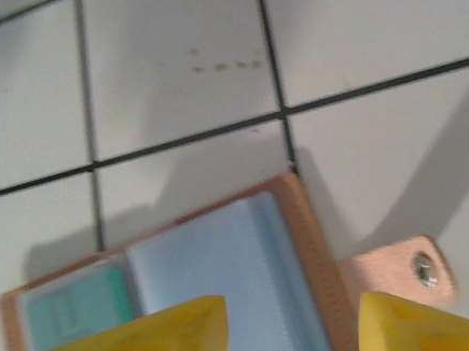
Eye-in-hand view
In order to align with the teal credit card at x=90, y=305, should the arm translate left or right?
Left.
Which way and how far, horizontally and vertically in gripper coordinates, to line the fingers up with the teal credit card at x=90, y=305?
Shift 8.6 cm left and 6.7 cm down.
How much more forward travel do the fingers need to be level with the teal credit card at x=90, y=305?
It's 6.9 cm.
